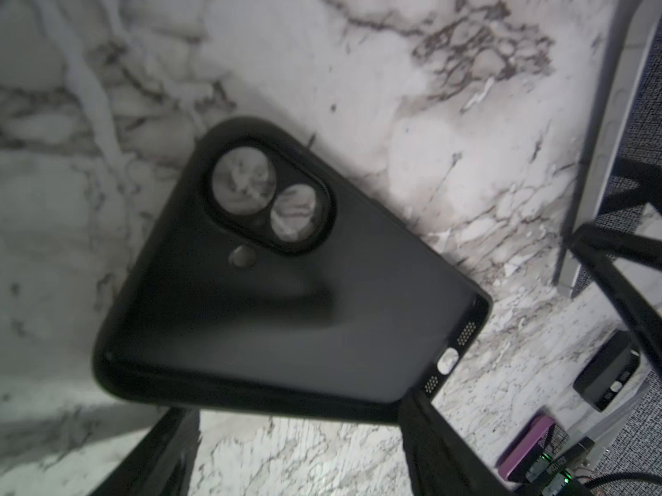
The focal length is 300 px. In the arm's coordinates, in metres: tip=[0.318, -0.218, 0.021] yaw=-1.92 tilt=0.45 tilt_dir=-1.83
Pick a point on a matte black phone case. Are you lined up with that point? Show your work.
Matte black phone case: pixel (316, 333)
Going straight down, the gripper lands at: (276, 373)
Gap right in the picture ≈ 0.016 m
Gap up in the picture ≈ 0.012 m
Picture right, in the arm's axes = (cos(yaw), sin(yaw)) = (cos(-1.92), sin(-1.92)) = (-0.342, -0.940)
Picture up, in the arm's axes = (-sin(yaw), cos(yaw)) = (0.940, -0.342)
Move = gap right × picture right + gap up × picture up = 0.016 × (-0.342, -0.940) + 0.012 × (0.940, -0.342) = (0.006, -0.019) m
Goal = tip + move = (0.318, -0.218) + (0.006, -0.019) = (0.324, -0.237) m
Distance to move = √(0.006² + (-0.019)²) = 0.01992 m
Lined up (within 0.02 m)? 0.01992 < 0.02, so yes
